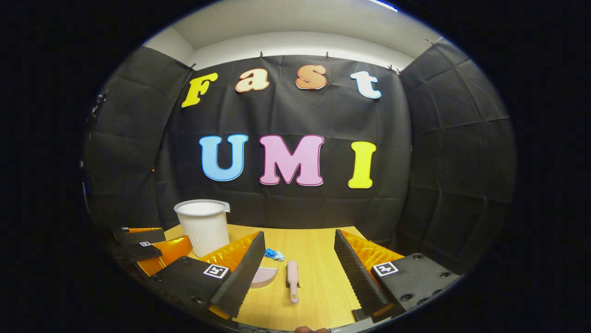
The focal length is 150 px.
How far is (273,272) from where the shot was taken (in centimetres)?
36.6

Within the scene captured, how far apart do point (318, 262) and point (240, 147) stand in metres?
0.725

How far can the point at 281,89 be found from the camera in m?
0.737

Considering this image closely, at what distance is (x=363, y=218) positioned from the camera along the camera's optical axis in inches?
31.12

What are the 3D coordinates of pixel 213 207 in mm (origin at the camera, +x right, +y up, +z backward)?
(-359, -182, -549)

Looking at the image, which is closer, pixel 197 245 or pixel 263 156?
pixel 197 245

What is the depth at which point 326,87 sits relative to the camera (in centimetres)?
74.8

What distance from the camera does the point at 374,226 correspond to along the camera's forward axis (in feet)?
2.599

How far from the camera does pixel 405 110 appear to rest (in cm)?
70.5

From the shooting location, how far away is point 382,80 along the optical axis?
0.736 meters

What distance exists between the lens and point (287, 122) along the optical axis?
74.7 cm

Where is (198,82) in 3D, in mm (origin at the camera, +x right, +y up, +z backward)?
(-705, 721, -696)

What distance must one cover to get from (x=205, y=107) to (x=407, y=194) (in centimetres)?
143.1

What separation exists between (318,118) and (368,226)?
0.800 m

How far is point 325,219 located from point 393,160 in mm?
576

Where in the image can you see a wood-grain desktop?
(318, 282)

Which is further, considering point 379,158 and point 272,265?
point 379,158
